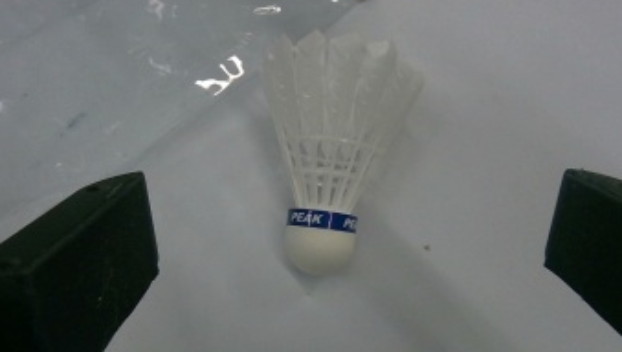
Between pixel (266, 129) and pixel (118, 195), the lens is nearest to pixel (118, 195).
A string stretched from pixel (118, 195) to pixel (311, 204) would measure 3.0 inches.
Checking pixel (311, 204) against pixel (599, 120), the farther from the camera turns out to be pixel (599, 120).
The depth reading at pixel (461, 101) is 7.1 inches.
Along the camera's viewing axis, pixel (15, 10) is 9.1 inches out.
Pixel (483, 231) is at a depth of 6.1 inches.
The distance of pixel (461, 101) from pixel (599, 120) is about 2.4 inches.
